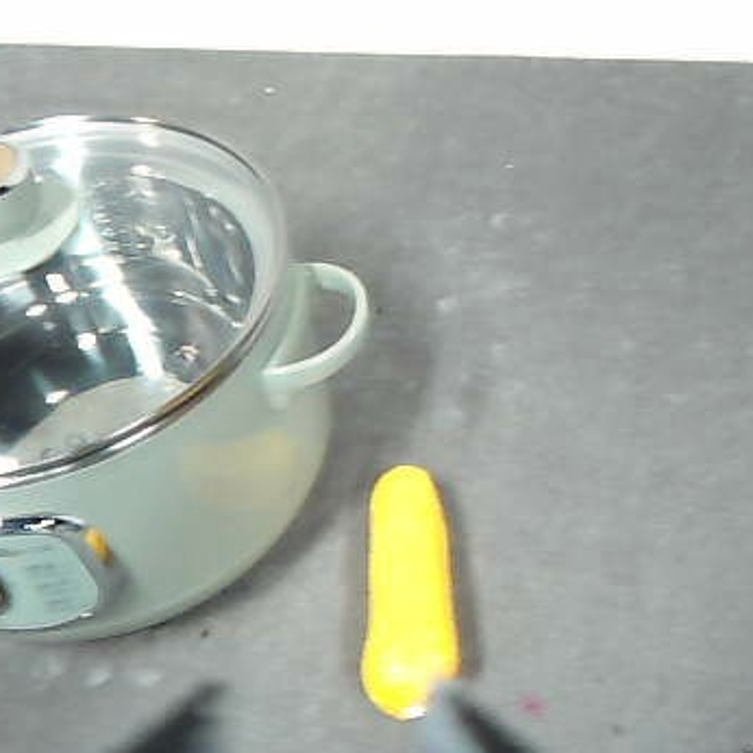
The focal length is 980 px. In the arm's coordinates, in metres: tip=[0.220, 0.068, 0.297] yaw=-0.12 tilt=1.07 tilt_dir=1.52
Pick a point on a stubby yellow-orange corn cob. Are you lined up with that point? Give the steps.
Stubby yellow-orange corn cob: pixel (412, 586)
Where the gripper would land if lowered straight down: below the picture
Gap right in the picture: about 0.007 m
Gap up in the picture: about 0.189 m
Picture right, in the arm's axes = (cos(yaw), sin(yaw)) = (cos(-0.12), sin(-0.12)) = (0.993, -0.120)
Picture up, in the arm's axes = (-sin(yaw), cos(yaw)) = (0.120, 0.993)
Move = gap right * picture right + gap up * picture up = 0.007 * (0.993, -0.120) + 0.189 * (0.120, 0.993) = (0.030, 0.187) m
New position = tip + move = (0.220, 0.068) + (0.030, 0.187) = (0.250, 0.255) m
Distance to move = sqrt(0.030^2 + 0.187^2) = 0.189 m
Lined up (within 0.02 m)? 0.189 >= 0.02, so no
